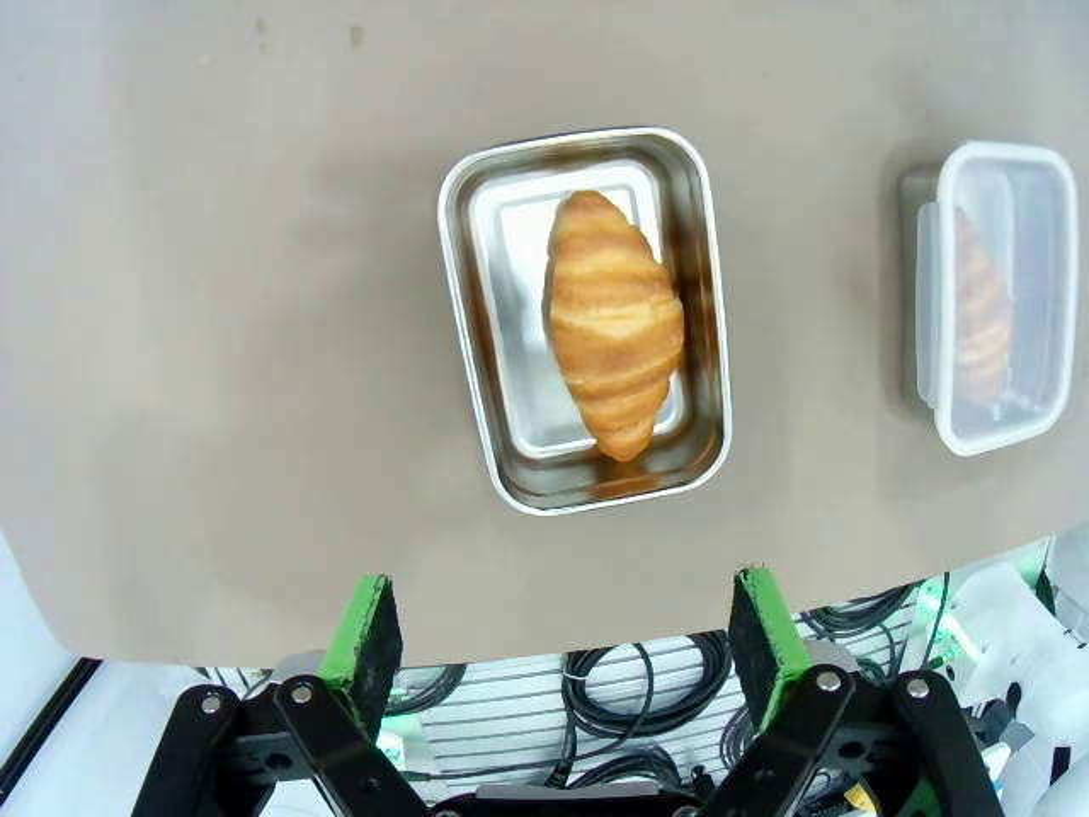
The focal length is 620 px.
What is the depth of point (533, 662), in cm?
58.8
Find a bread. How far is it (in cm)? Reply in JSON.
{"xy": [615, 307], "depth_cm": 29.3}
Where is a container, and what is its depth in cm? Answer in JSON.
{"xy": [501, 196], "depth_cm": 31.5}
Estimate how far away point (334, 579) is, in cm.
38.7
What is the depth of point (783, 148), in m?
0.315
